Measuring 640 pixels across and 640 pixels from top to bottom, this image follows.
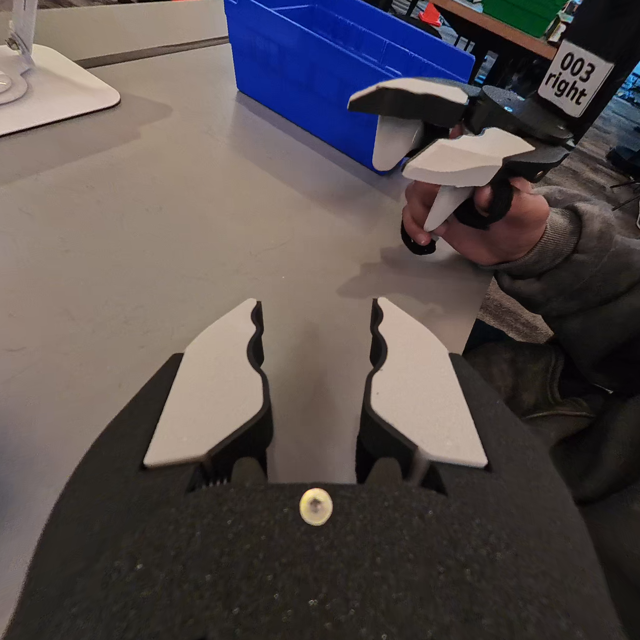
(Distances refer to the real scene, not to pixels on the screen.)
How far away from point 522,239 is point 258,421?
0.27 metres

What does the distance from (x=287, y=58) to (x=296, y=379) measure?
384 mm

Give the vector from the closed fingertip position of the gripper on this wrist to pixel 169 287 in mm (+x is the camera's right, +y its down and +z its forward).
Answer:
(-124, -17, 79)

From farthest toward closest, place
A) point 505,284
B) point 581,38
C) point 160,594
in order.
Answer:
point 505,284 > point 581,38 > point 160,594

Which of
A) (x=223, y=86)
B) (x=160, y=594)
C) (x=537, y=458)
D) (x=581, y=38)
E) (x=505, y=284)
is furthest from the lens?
(x=223, y=86)

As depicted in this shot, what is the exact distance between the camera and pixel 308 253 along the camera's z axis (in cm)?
27.2

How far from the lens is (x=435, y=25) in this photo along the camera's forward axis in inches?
118.15

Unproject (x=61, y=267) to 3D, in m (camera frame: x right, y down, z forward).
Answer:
(-0.204, -0.041, 0.212)

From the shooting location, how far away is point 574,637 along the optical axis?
3.6 centimetres

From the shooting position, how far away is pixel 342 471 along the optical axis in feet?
0.59

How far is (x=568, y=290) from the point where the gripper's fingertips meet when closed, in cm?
28.8

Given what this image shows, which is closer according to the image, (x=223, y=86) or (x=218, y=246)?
(x=218, y=246)

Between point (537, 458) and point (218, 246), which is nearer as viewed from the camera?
point (537, 458)

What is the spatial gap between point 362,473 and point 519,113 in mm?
264

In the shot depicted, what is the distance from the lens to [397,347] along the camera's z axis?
0.09 metres

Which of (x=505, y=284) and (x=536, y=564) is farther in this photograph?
(x=505, y=284)

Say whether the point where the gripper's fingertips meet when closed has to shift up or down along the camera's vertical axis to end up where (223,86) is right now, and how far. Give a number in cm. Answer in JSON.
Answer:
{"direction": "up", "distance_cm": 34.1}

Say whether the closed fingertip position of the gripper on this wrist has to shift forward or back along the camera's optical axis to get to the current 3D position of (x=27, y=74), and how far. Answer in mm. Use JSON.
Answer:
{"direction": "forward", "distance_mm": 172}

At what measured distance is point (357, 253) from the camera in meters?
0.29

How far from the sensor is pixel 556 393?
31.4 cm

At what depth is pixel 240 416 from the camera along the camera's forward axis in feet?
0.23

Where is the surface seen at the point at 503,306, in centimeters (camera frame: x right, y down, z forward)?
(91.0, -6.5, 132.9)

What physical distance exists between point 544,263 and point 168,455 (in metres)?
0.33

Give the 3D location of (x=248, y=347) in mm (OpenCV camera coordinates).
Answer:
(-25, 10, 93)

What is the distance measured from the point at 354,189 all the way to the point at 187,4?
588 mm

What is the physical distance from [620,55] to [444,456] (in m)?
0.25

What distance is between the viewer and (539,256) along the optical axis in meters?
0.25
